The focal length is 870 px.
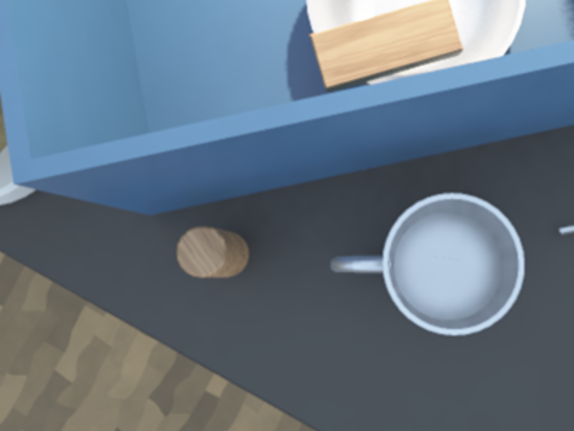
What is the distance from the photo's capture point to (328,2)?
2.045 ft

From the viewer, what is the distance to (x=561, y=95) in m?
0.485

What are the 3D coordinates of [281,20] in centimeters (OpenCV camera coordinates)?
(-0.4, -14.7, 65.0)

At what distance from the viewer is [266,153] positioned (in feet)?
1.614

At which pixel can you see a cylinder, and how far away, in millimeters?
(212, 252), 571 millimeters

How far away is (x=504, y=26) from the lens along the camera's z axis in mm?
597

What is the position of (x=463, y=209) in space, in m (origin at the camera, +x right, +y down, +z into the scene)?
(0.119, -0.004, 0.580)

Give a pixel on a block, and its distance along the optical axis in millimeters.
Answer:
(387,43), 554 millimeters

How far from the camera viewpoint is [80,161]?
0.436m

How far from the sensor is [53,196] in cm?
67.0

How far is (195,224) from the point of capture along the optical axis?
65.2 centimetres

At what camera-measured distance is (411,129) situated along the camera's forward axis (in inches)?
19.82
